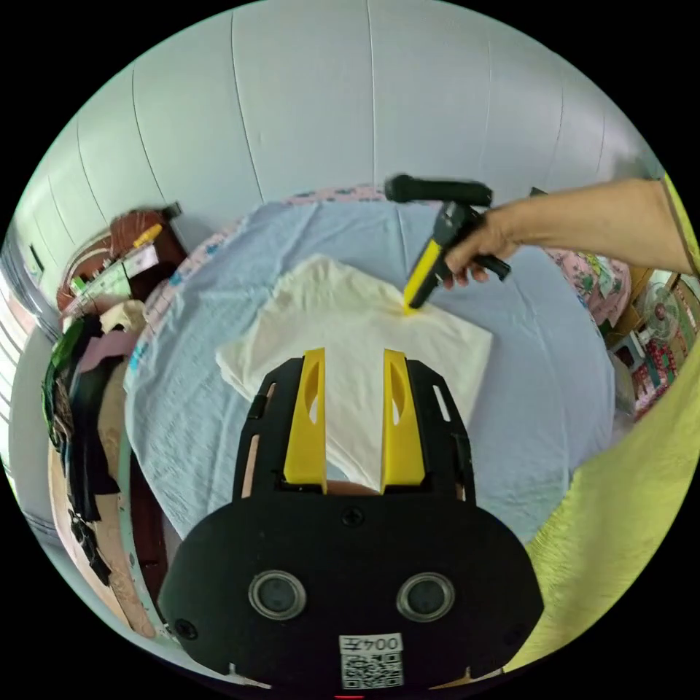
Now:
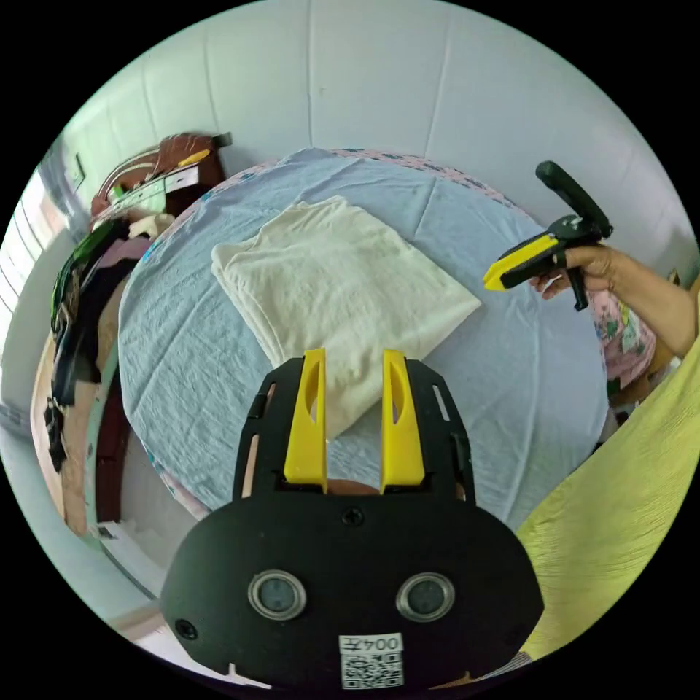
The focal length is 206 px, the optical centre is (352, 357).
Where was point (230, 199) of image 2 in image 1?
[205, 282]
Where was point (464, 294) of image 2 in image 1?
[475, 332]
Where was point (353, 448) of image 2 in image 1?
hidden
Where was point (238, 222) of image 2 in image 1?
[226, 310]
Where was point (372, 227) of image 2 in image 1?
[373, 288]
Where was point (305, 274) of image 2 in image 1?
[334, 366]
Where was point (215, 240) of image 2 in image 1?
[209, 337]
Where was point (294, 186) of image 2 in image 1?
[267, 253]
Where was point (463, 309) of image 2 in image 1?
[481, 348]
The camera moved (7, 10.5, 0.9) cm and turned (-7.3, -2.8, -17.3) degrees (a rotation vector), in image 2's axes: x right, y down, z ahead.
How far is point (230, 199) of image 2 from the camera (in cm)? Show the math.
Match in image 1: (205, 282)
Lens distortion: too large to triangulate
Depth ≈ 48.7 cm
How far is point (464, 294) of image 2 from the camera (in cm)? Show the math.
Match in image 1: (475, 332)
Lens distortion: too large to triangulate
Depth ≈ 34.2 cm
